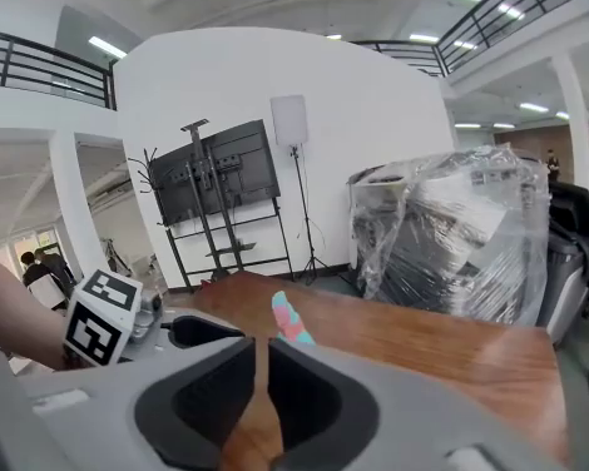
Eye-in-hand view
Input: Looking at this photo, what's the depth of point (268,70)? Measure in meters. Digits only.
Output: 1.5
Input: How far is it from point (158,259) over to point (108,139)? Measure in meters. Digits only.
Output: 1.7
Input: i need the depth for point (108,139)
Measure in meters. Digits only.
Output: 1.6
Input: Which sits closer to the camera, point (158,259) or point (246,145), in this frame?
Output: point (246,145)
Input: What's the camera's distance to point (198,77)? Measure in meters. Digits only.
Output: 1.5
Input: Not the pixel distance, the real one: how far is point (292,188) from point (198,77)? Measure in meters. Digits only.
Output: 1.5
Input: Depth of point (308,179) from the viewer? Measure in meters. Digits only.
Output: 1.7
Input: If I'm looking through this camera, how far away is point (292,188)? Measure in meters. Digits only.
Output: 1.7
